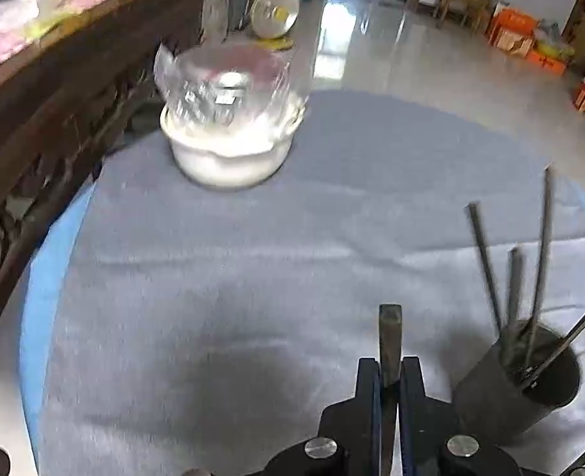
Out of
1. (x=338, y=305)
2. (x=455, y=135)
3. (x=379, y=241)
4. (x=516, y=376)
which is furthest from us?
(x=455, y=135)

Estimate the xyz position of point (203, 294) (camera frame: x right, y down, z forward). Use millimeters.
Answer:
(-92, 55, 398)

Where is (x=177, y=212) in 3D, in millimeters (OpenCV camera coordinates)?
(-141, -32, 477)

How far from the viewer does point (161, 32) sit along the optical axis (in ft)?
2.15

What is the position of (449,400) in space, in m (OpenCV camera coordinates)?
(0.141, 0.151, 0.327)

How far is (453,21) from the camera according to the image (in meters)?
3.85

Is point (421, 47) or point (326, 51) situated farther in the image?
point (421, 47)

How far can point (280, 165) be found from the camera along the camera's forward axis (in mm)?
534

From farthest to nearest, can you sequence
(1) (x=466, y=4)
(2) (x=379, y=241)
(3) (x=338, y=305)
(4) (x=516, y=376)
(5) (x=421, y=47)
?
(1) (x=466, y=4), (5) (x=421, y=47), (2) (x=379, y=241), (3) (x=338, y=305), (4) (x=516, y=376)

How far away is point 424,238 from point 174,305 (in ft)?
0.99

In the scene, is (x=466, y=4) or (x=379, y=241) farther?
(x=466, y=4)

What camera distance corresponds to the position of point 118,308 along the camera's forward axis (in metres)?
0.38

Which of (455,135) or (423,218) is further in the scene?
(455,135)

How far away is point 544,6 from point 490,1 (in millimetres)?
761

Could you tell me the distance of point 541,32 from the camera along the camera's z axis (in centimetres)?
331.2

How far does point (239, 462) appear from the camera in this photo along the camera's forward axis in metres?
0.28

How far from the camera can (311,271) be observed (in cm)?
42.8

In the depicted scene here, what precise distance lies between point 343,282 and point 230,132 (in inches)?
8.47

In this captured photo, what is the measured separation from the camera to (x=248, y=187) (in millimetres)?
516

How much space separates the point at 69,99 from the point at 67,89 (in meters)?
0.02

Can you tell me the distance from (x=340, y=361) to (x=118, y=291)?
0.783 ft

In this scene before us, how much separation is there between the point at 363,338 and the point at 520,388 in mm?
161

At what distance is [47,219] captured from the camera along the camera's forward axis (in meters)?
0.45
